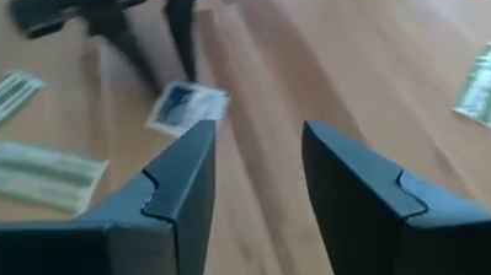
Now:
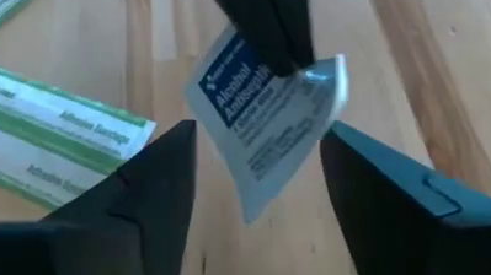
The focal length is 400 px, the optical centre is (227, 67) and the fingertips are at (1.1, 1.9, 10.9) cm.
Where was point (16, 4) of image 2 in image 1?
[20, 104]
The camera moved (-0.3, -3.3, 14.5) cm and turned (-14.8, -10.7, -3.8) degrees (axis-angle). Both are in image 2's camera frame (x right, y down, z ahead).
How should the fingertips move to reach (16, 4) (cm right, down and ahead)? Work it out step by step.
Match in image 1: (20, 104)
Lens distortion: small
With the camera's turn undone = (20, 104) rotated by (14.8, 10.7, 3.8) degrees = (107, -10)
Shift in x = 107 - 16 = 91 px
Pixels from centre = 107 - 227 = -120 px
Depth = (focal length * move right - pixels from centre * move ahead) / shift = (400 * (-0.3) - (-120) * 14.5) / 91 = (-120 - (-1740)) / 91 = 1620 / 91 = 17.8 cm
Right of the camera = (x - centre x) * depth / focal length = (16 - 227) * 17.8 / 400 = -9.4 cm
Down from the camera = (y - centre y) * depth / focal length = (4 - 67) * 17.8 / 400 = -2.8 cm
From the fingertips = (right, down, depth) - fingertips = (-9.4, -2.8, 17.8) - (1.1, 1.9, 10.9) = (-10.5, -4.7, 6.9) cm
Would the fingertips close on that exact spot? no
